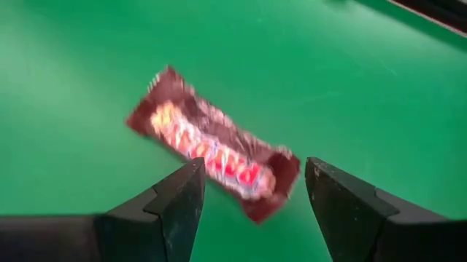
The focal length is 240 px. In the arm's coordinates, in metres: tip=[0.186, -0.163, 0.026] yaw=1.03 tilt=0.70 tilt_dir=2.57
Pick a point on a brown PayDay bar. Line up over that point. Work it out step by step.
Brown PayDay bar: at (253, 168)
Where the gripper would land: (252, 173)
Error right in the picture ≈ 0.001 m
Error up in the picture ≈ 0.003 m
Picture right, in the arm's axes = (cos(yaw), sin(yaw)) = (cos(1.03), sin(1.03)) = (0.515, 0.857)
Picture up, in the arm's axes = (-sin(yaw), cos(yaw)) = (-0.857, 0.515)
Move = error right · picture right + error up · picture up = 0.001 · (0.515, 0.857) + 0.003 · (-0.857, 0.515) = (-0.002, 0.002) m
Target = tip + move = (0.186, -0.163) + (-0.002, 0.002) = (0.184, -0.161) m
Distance to move = √((-0.002)² + 0.002²) = 0.003 m
Lined up to begin with (within 0.02 m)? 0.003 < 0.02, so yes
